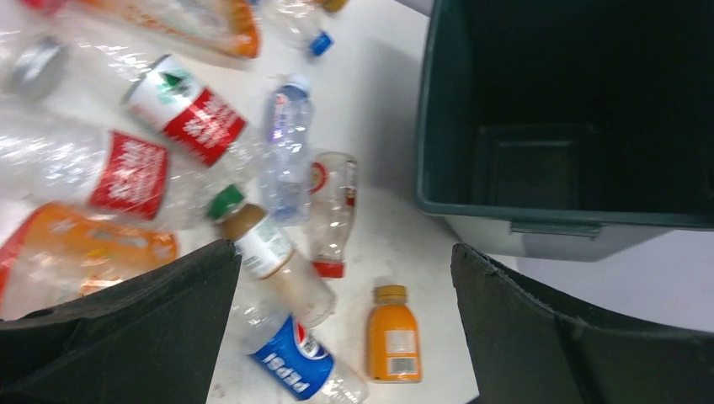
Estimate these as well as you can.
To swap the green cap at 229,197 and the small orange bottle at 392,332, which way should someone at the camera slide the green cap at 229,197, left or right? Right.
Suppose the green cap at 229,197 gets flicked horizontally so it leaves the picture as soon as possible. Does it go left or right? Left.
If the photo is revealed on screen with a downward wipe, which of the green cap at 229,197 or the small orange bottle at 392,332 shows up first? The green cap.
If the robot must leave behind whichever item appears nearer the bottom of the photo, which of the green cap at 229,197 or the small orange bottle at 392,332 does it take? The green cap.
